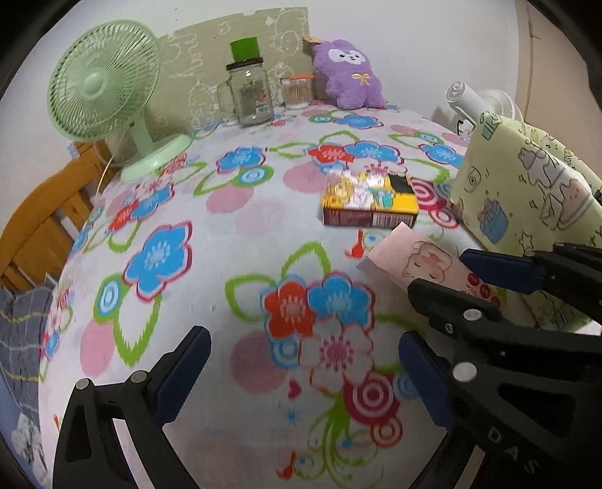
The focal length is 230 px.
[request] What is the distance between the camera and the spot at pixel (290, 405)? No need to be exact.
[reply] About 10 cm
[request] Kindly provide the distance between the spot at pixel (159, 221) and the spot at pixel (119, 164). No need to be exact.
[reply] About 40 cm
[request] Identify whichever of the spot at pixel (265, 145) and the spot at pixel (328, 94) lies farther from the camera.
[reply] The spot at pixel (328, 94)
[request] Is the spot at pixel (159, 221) more than 9 cm from where the picture was taken?
[reply] Yep
[request] What distance separates the spot at pixel (472, 110) from the spot at pixel (290, 405)? No need to be exact.
[reply] About 81 cm
[request] Quick one: depth of the spot at pixel (397, 381)? No need to be exact.
[reply] About 10 cm
[request] Has the spot at pixel (119, 164) got more than 68 cm of space between it and the camera?
[reply] Nope
